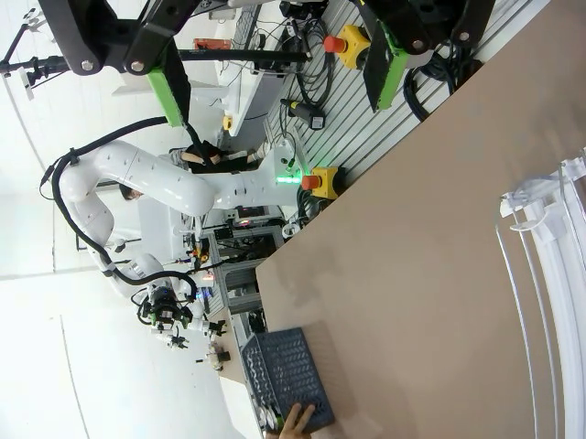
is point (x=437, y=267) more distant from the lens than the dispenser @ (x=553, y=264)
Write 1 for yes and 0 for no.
1
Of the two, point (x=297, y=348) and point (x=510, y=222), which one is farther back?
point (x=297, y=348)
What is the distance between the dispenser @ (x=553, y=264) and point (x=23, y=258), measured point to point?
5025 millimeters
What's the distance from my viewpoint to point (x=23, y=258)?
3405 millimeters
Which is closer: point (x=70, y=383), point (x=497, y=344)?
point (x=497, y=344)
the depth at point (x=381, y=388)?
542 millimeters
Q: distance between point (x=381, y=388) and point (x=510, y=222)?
392 millimeters
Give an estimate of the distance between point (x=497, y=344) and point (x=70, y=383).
4578 millimeters
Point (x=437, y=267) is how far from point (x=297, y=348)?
488 millimeters
